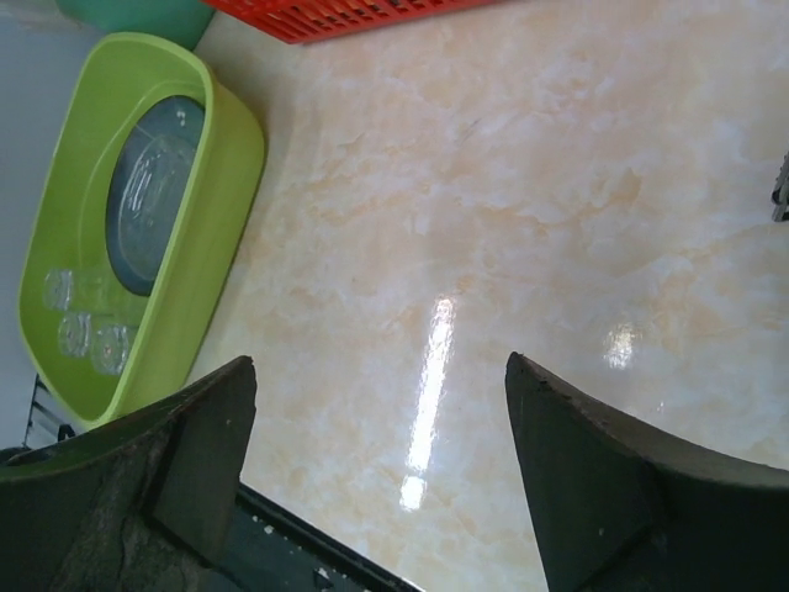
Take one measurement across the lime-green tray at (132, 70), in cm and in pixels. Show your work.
Actual size ≈ 34.7 cm
Edges: (74, 415), (193, 56)
Size in pixels = √((193 − 74)² + (415 − 56)²) = 378 px
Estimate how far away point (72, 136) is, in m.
0.534
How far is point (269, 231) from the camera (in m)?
0.440
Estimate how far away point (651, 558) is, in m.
0.069
